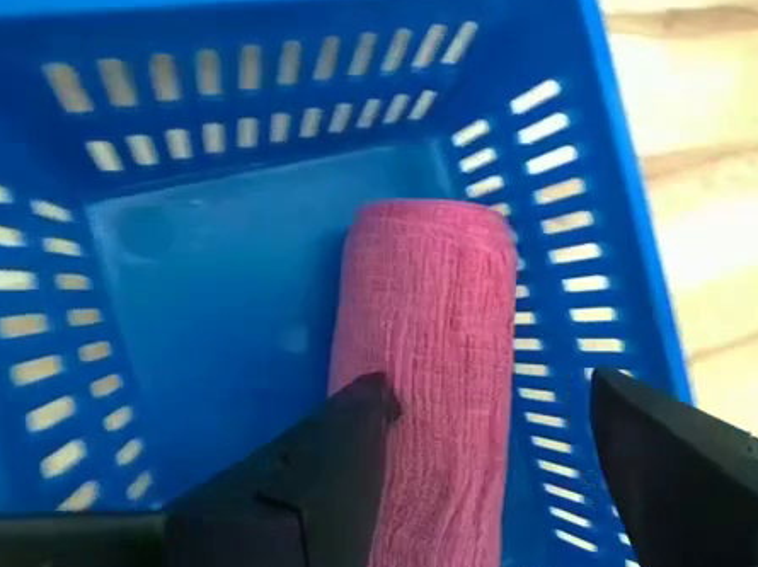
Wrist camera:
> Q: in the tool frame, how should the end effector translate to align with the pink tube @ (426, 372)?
1.3cm left, then 0.2cm up.
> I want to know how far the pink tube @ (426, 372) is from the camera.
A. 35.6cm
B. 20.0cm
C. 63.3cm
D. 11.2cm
D
